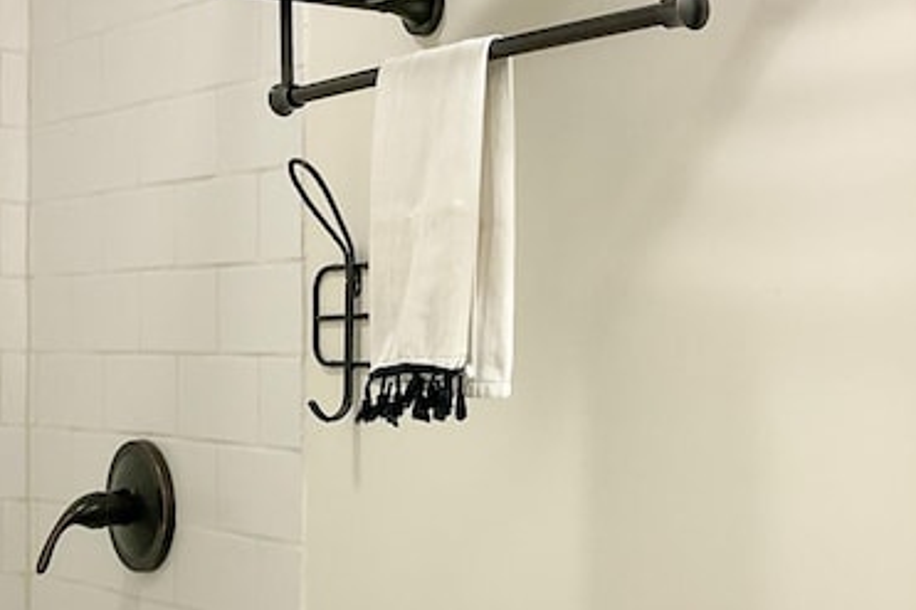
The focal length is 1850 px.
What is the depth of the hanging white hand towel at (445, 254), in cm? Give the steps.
Edge pixels: (438, 48), (435, 421)
Real size: about 31.6 cm
Size in pixels = sqrt((438 - 435)^2 + (421 - 48)^2) = 373 px
Distance = focal length * real size / size in pixels = 1850 * 31.6 / 373 = 156.7 cm
